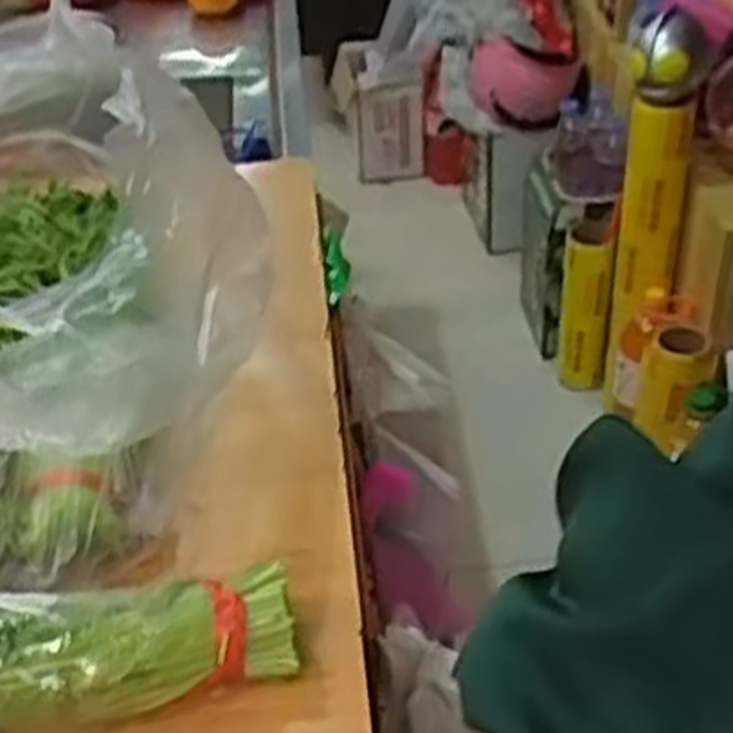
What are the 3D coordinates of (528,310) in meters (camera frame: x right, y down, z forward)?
(0.299, -0.100, 2.257)

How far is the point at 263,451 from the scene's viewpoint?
82.5cm

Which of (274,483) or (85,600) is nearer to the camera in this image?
(85,600)

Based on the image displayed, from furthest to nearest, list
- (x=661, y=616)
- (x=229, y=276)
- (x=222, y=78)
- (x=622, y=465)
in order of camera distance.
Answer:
(x=222, y=78)
(x=229, y=276)
(x=622, y=465)
(x=661, y=616)

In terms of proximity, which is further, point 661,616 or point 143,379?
point 143,379

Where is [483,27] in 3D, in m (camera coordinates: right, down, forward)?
(0.216, -0.619, 2.317)

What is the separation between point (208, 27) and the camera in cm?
172.4

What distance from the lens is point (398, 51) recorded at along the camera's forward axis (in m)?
2.631

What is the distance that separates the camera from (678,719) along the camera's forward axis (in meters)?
0.310

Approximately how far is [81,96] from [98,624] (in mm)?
442

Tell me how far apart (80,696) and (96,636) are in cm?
3.2

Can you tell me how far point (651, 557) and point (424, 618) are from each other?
29.87 inches

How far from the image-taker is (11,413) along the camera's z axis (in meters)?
0.634

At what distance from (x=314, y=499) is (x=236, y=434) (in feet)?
0.292

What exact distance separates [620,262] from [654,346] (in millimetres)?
176

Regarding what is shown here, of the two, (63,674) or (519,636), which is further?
(63,674)

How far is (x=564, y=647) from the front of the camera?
32.8 centimetres

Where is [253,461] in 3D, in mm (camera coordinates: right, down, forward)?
(-77, 65, 817)

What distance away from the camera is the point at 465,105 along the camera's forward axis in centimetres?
232.1

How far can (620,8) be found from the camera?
2.064 m

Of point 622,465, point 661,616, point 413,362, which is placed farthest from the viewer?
point 413,362

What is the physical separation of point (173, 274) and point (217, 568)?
195 mm

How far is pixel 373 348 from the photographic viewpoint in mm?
1180
